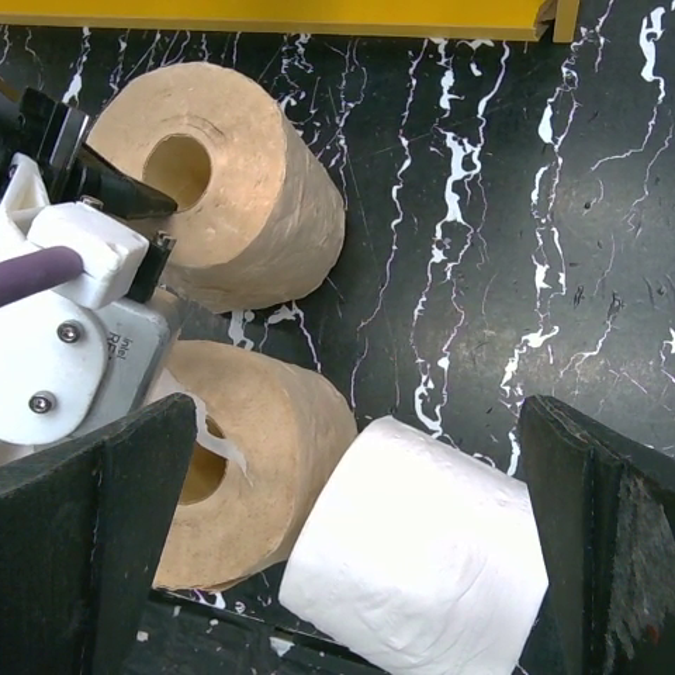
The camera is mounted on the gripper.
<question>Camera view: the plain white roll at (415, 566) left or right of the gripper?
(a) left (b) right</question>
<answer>b</answer>
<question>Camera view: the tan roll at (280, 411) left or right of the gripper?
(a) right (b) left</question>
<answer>b</answer>
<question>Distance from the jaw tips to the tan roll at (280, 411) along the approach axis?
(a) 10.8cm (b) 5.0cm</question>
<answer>b</answer>
